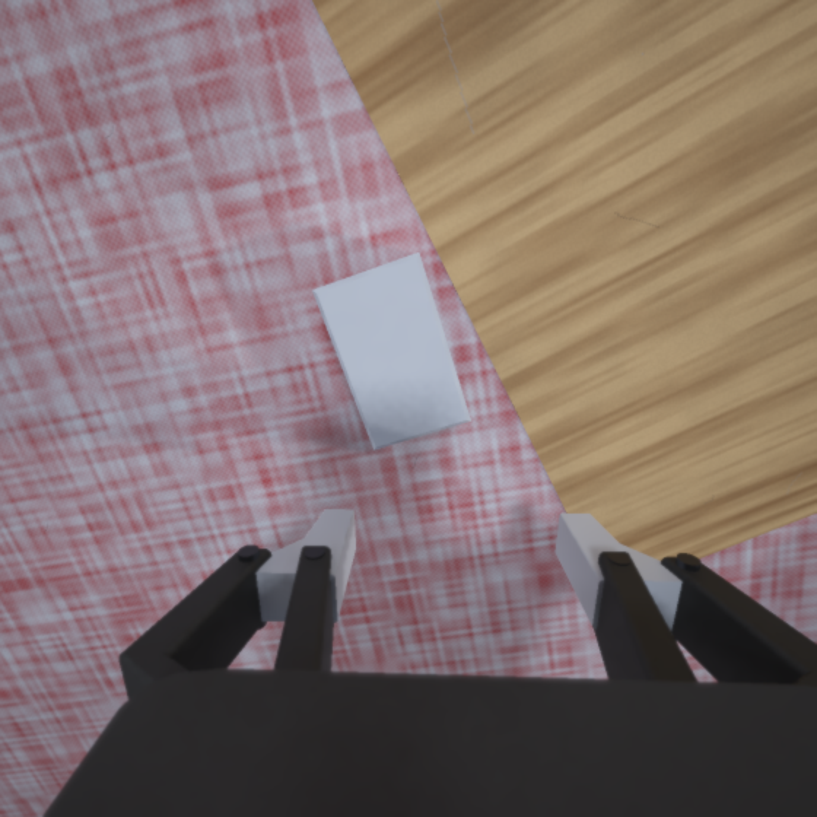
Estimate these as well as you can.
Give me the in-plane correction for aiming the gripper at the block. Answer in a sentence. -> Depth aside, aligning with the block needs a move of 1.8 centimetres left and 4.9 centimetres up.
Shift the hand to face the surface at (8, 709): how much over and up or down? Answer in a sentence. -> You point straight at the surface at (8, 709) after moving 21.0 centimetres left and 13.3 centimetres down.
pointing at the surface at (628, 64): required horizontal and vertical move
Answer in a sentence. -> To line the gripper up with the surface at (628, 64), it should move 4.8 centimetres right and 12.7 centimetres up.
